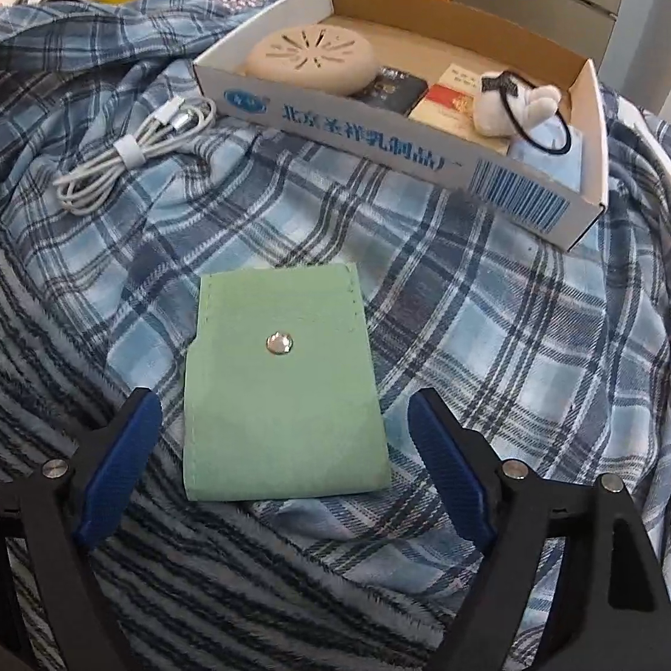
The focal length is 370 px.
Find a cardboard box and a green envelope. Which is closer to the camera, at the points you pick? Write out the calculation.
Cardboard box: at (418, 34), depth ≈ 25.0 cm
Green envelope: at (290, 426), depth ≈ 12.3 cm
Depths: 12.3 < 25.0
Closer to the camera: green envelope
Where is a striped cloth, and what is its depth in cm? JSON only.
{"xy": [593, 360], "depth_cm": 11.6}
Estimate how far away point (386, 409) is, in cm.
13.3
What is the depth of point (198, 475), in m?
0.113
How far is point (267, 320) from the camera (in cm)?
14.9
